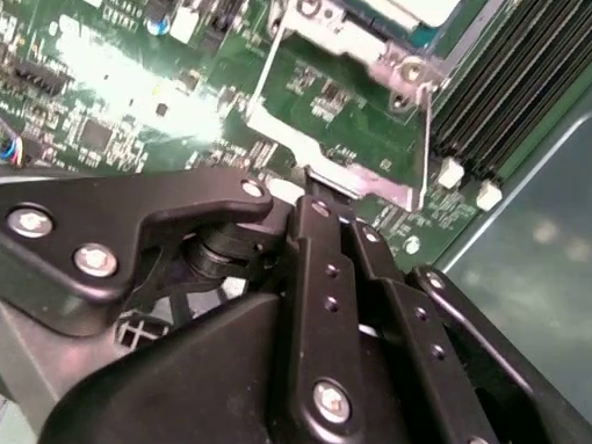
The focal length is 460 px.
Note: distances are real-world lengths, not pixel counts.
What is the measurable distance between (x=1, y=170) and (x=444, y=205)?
187 mm

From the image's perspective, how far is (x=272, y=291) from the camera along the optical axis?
0.337 feet

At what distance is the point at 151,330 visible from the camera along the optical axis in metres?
0.235

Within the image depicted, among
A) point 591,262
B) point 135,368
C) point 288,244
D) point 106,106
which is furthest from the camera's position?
point 106,106

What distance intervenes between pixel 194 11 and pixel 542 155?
0.150 meters

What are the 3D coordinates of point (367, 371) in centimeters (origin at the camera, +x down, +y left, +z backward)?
(2.7, -1.3, -8.3)

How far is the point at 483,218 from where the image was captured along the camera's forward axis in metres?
0.210

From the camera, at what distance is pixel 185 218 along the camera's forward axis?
94 millimetres

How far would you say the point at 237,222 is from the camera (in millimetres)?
107

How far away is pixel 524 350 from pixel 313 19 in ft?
0.454

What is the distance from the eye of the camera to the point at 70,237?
0.231ft

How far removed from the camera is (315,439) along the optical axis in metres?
0.058

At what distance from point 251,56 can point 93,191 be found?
4.28 inches

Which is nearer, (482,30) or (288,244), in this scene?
(288,244)

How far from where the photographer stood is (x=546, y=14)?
0.557ft

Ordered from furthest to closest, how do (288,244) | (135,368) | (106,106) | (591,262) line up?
1. (106,106)
2. (591,262)
3. (288,244)
4. (135,368)

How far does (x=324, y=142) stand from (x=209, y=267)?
0.100 m

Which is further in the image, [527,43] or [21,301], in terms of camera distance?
[527,43]

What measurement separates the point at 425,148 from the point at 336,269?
0.106 metres

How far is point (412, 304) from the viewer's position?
9.8 cm

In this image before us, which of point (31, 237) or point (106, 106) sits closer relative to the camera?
point (31, 237)

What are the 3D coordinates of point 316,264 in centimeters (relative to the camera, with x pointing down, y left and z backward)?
(0.9, -0.4, -9.3)

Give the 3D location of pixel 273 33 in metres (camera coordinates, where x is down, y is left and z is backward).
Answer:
(-0.070, 0.008, -0.168)
